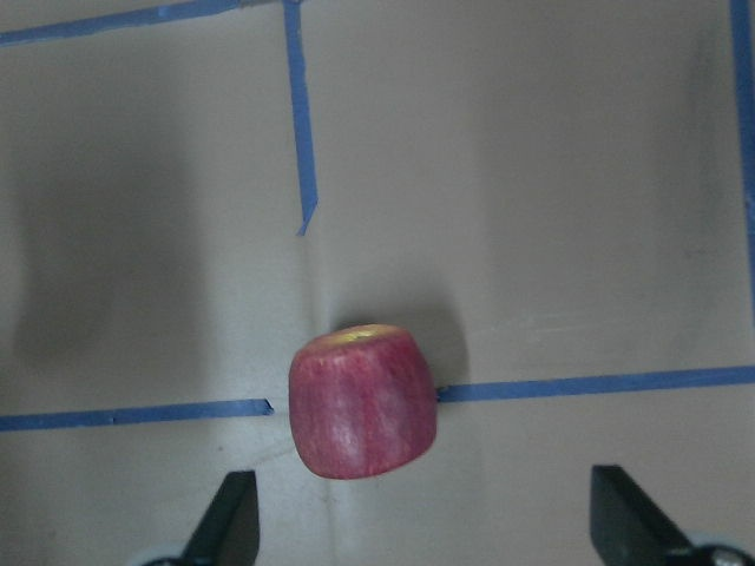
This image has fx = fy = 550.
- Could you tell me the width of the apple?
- 7.4 cm
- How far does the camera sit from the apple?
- 25.9 cm
